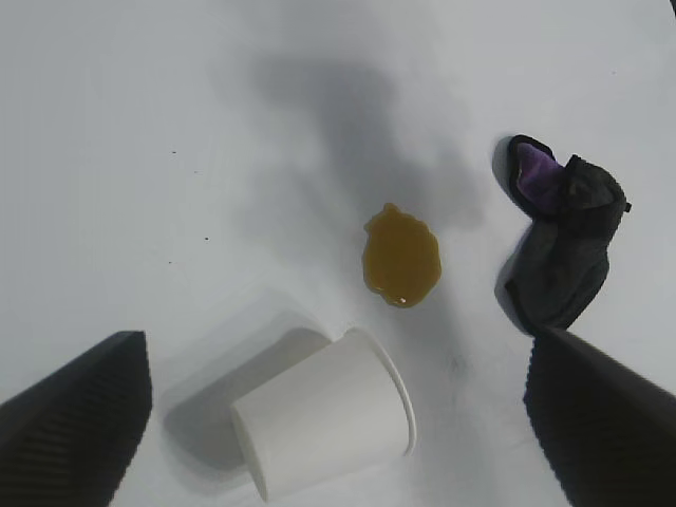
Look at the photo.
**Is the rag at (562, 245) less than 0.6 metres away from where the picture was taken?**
Yes.

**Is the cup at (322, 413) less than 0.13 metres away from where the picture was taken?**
No.

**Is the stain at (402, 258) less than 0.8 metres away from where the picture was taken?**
Yes.

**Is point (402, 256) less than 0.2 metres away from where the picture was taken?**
No.

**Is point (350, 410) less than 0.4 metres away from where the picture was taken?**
Yes.

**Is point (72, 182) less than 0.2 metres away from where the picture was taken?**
No.

